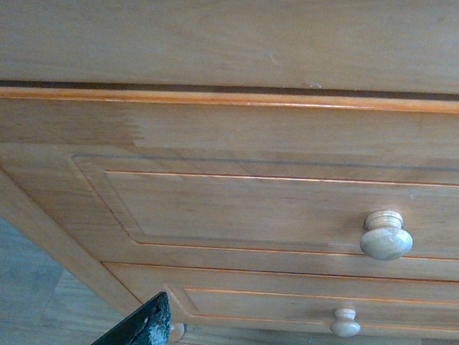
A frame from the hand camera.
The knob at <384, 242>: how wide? 2.2 centimetres.
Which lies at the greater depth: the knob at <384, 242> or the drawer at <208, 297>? The drawer.
